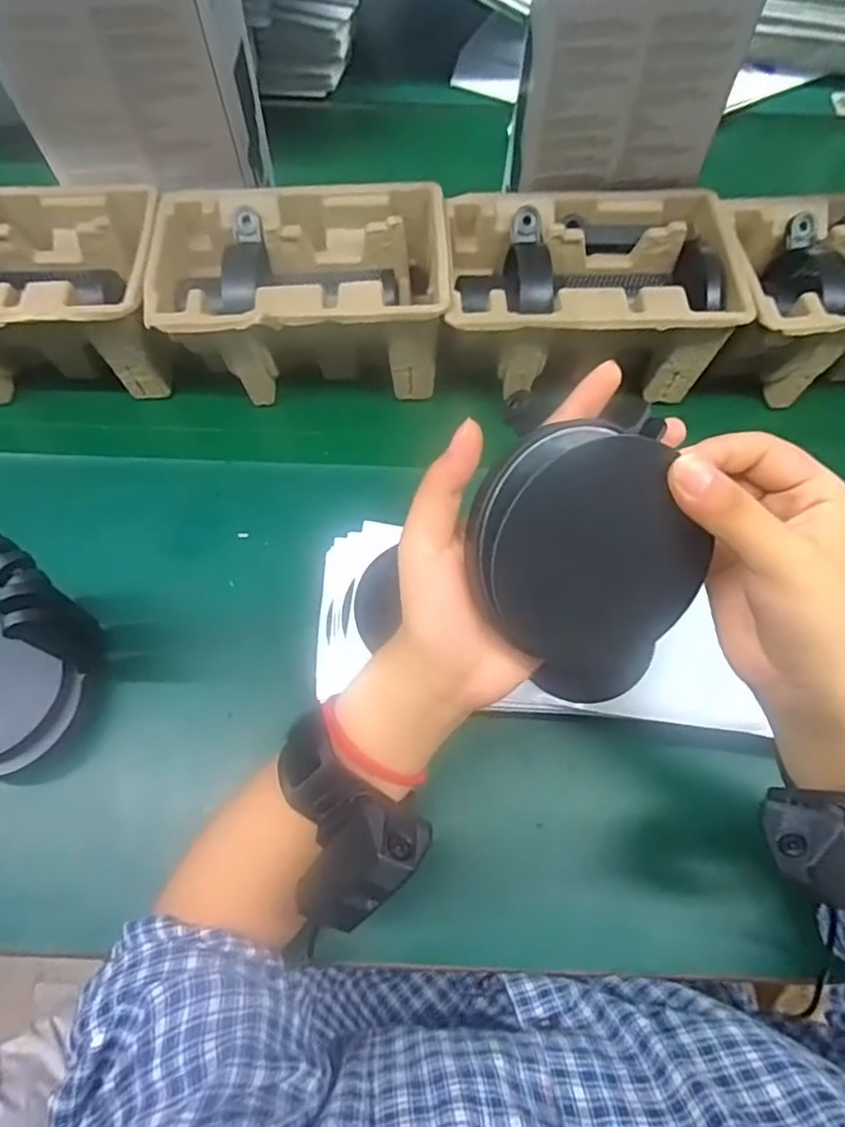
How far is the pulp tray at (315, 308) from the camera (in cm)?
50.7
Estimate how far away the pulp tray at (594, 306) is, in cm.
50.4
